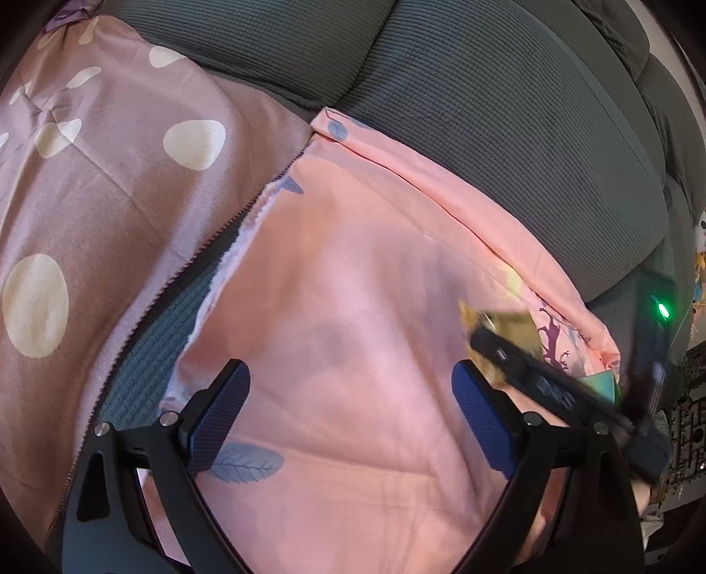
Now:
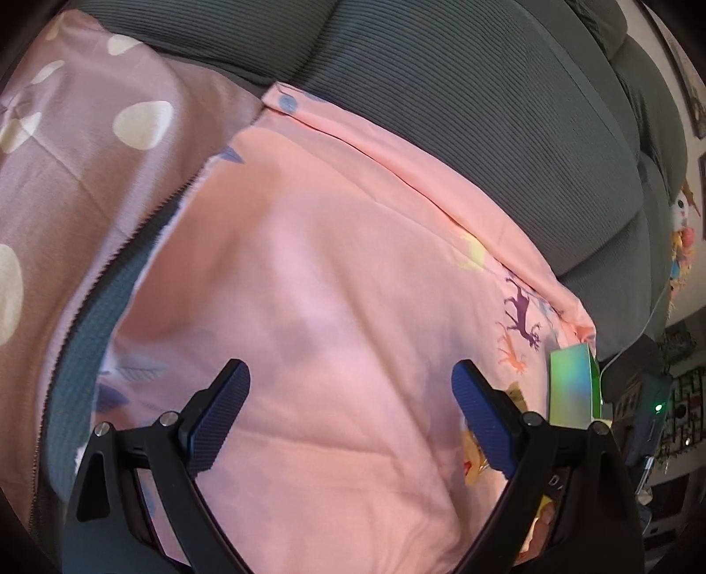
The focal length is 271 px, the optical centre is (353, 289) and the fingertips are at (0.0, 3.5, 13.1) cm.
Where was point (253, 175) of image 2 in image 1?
[311, 205]
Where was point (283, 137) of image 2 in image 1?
[337, 167]
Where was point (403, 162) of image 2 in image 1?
[448, 194]
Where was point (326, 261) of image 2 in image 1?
[379, 292]
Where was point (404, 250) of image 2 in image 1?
[449, 281]
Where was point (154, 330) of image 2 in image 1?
[217, 359]
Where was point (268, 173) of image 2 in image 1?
[325, 204]
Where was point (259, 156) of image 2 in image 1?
[316, 187]
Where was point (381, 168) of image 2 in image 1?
[427, 200]
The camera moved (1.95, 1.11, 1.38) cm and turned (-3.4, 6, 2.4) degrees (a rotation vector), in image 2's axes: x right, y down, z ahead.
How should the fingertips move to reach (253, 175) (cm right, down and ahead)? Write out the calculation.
In image 1: (311, 205)
Lens distortion: too large to triangulate
Depth ≈ 19.0 cm
Right of the camera ≈ -7.9 cm
Down from the camera ≈ -9.0 cm
Offset = (right, down, depth) - fingertips = (-7.9, -9.0, 19.0) - (0.0, 3.5, 13.1) = (-7.9, -12.5, 5.9) cm
Between the fingers? no
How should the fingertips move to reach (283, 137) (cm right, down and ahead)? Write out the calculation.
In image 1: (337, 167)
Lens distortion: too large to triangulate
Depth ≈ 21.5 cm
Right of the camera ≈ -6.5 cm
Down from the camera ≈ -13.9 cm
Offset = (right, down, depth) - fingertips = (-6.5, -13.9, 21.5) - (0.0, 3.5, 13.1) = (-6.5, -17.4, 8.4) cm
Between the fingers? no
